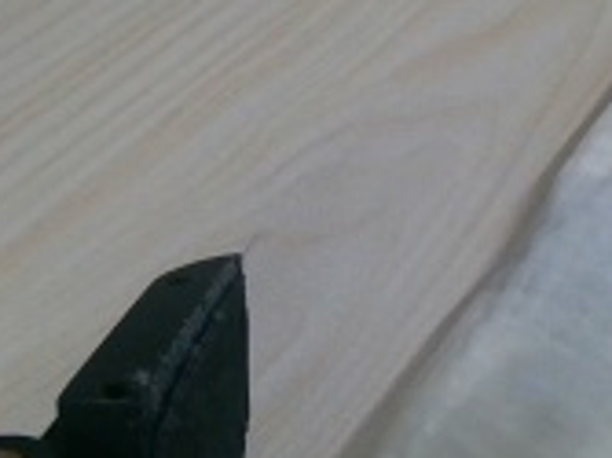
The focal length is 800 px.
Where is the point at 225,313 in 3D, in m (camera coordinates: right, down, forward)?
(-0.009, 0.010, 0.093)

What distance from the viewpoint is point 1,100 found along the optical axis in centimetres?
19.7

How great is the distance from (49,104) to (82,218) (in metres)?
0.034

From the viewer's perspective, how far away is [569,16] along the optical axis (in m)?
0.202

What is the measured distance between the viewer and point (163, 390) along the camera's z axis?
0.241 feet

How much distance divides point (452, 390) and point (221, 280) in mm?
73

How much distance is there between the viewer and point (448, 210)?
0.570 feet

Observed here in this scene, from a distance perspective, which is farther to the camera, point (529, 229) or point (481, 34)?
point (481, 34)

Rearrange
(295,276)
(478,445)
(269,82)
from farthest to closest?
(269,82), (295,276), (478,445)

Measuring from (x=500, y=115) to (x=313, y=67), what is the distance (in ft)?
0.154

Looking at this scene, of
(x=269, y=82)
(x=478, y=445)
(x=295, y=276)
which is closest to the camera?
(x=478, y=445)

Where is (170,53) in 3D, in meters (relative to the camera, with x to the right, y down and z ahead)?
(-0.032, -0.043, 0.202)

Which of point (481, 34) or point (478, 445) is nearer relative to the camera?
point (478, 445)

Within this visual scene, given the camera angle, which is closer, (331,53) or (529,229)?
(529,229)

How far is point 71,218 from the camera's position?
0.587ft

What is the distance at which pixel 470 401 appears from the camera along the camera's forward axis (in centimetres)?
15.1

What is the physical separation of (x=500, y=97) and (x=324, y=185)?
0.049 metres

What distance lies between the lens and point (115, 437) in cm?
6.9

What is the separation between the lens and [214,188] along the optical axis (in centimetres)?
18.1

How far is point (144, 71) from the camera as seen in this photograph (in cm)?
19.9

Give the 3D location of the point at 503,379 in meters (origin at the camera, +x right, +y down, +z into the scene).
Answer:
(0.039, 0.030, 0.153)

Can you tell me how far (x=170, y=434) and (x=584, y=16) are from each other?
6.72 inches

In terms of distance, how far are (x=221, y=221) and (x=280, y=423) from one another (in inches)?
1.86
